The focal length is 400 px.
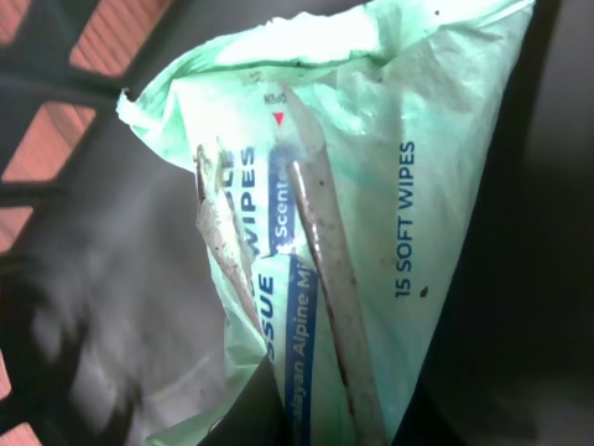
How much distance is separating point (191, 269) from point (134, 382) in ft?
0.167

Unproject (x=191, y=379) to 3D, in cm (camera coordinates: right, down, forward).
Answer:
(-3.4, 5.0, 13.1)

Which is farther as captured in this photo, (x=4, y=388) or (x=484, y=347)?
(x=4, y=388)

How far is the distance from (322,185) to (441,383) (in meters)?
0.066

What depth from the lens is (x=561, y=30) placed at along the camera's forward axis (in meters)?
0.074

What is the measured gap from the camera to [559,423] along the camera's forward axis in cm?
8.8

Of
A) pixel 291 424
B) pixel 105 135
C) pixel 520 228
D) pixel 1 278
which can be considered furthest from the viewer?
pixel 1 278

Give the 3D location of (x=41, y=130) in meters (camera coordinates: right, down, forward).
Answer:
(-0.059, -0.021, 0.097)

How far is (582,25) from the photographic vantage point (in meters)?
0.072

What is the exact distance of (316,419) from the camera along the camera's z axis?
0.062 meters

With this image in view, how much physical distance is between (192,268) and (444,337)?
73 millimetres

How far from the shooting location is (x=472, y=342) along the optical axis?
92 mm

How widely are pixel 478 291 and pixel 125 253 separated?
104 mm

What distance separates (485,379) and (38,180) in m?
0.123

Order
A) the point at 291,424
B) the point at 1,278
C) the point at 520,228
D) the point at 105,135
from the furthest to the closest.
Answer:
the point at 1,278 > the point at 105,135 > the point at 520,228 > the point at 291,424

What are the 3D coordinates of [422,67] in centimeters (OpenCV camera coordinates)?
(2.1, -2.6, 6.7)

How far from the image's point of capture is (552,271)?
83mm

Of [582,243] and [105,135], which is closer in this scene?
[582,243]

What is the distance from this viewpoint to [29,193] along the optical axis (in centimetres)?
11.1

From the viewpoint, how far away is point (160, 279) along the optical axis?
0.128m

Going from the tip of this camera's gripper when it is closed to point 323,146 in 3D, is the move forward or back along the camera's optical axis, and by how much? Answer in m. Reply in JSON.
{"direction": "back", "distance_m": 0.032}

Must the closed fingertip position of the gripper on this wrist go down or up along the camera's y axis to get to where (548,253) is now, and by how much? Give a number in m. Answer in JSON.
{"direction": "up", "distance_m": 0.027}

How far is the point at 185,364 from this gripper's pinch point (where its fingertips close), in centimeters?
5.7

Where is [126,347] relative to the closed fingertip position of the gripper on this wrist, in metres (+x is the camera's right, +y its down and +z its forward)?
(-0.064, 0.008, 0.045)

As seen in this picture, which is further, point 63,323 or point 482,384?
point 63,323

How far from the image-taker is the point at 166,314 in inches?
5.12
